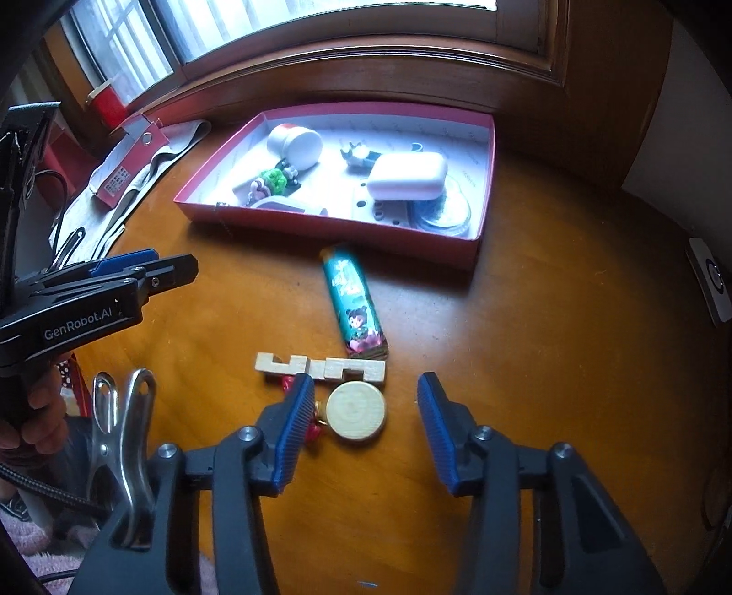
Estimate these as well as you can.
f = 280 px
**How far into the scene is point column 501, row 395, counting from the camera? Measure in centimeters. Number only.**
13.6

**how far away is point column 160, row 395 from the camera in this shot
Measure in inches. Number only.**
6.6

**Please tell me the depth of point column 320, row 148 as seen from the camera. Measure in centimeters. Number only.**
23.2

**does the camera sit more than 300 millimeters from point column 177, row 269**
No.

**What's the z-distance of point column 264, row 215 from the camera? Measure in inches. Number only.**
7.4

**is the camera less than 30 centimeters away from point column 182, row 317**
Yes.

